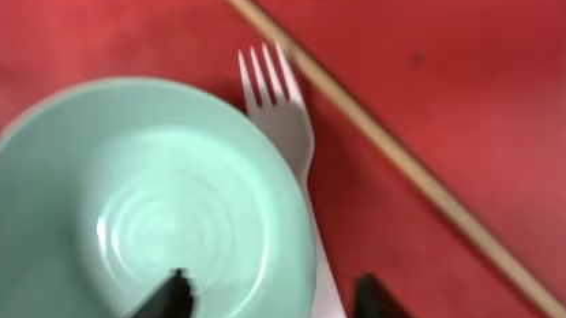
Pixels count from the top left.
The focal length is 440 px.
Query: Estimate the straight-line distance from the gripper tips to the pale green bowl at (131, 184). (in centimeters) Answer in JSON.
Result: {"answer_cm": 11.2}
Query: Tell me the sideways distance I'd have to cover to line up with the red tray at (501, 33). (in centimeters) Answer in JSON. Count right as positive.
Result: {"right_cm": 9.9}
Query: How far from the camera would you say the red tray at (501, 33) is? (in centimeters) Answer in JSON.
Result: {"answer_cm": 19.0}
